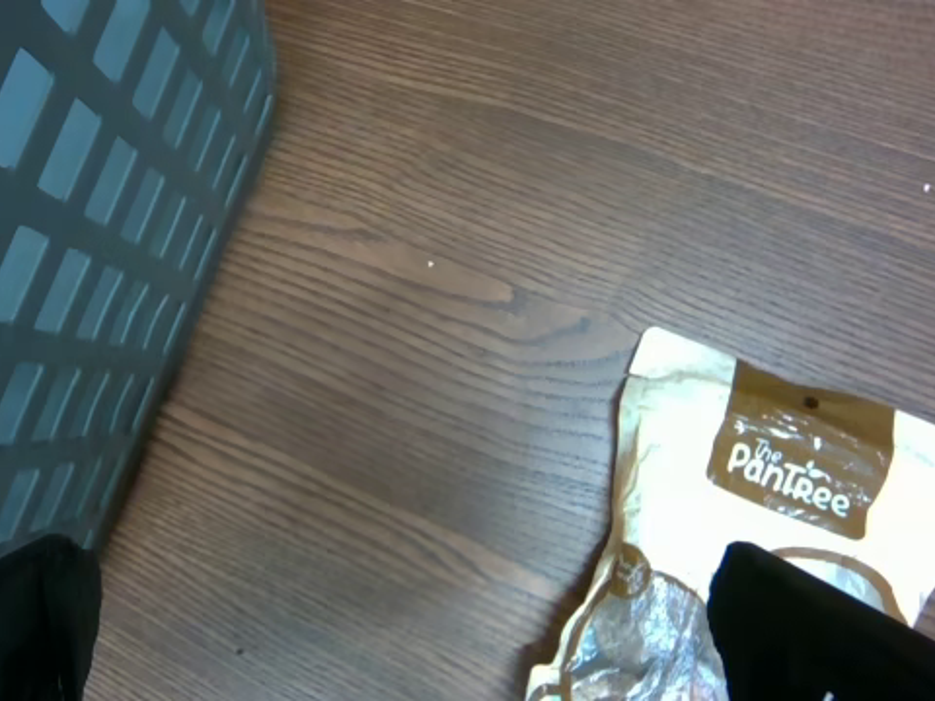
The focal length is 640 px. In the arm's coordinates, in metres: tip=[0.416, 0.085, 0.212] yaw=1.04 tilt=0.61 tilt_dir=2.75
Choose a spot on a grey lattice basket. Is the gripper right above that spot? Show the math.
Grey lattice basket: at (14, 139)
Where the gripper would land: (430, 486)
Offset right in the image: about -0.093 m
Offset up in the image: about 0.090 m
Image right, in the arm's axes = (cos(yaw), sin(yaw)) = (cos(1.04), sin(1.04)) = (0.506, 0.862)
Image up, in the arm's axes = (-sin(yaw), cos(yaw)) = (-0.862, 0.506)
Move = offset right * image right + offset up * image up = -0.093 * (0.506, 0.862) + 0.090 * (-0.862, 0.506) = (-0.125, -0.035) m
New position = tip + move = (0.416, 0.085) + (-0.125, -0.035) = (0.291, 0.050) m
Length of the move = sqrt((-0.125)^2 + (-0.035)^2) = 0.130 m
Lined up (within 0.02 m)? 0.130 >= 0.02, so no
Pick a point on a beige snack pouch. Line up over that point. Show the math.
Beige snack pouch: at (764, 460)
Where the gripper would land: (430, 486)
Offset right in the image: about 0.146 m
Offset up in the image: about 0.015 m
Image right, in the arm's axes = (cos(yaw), sin(yaw)) = (cos(1.04), sin(1.04)) = (0.506, 0.862)
Image up, in the arm's axes = (-sin(yaw), cos(yaw)) = (-0.862, 0.506)
Move = offset right * image right + offset up * image up = 0.146 * (0.506, 0.862) + 0.015 * (-0.862, 0.506) = (0.061, 0.133) m
New position = tip + move = (0.416, 0.085) + (0.061, 0.133) = (0.477, 0.218) m
Length of the move = sqrt(0.061^2 + 0.133^2) = 0.146 m
Lined up before moving (within 0.02 m)? 0.146 >= 0.02, so no
